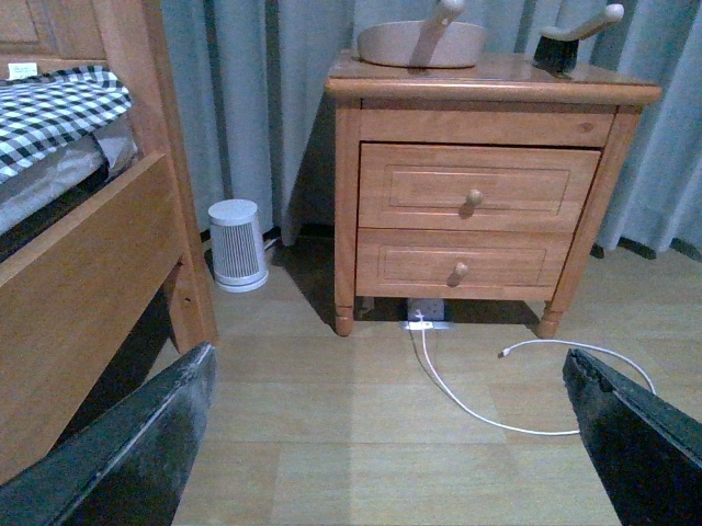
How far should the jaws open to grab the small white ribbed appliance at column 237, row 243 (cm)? My estimate is 11.1 centimeters.
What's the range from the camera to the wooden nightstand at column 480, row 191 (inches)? Roughly 28.2 inches from the viewpoint.
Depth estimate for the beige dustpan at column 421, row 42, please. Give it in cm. 66.9 centimeters.
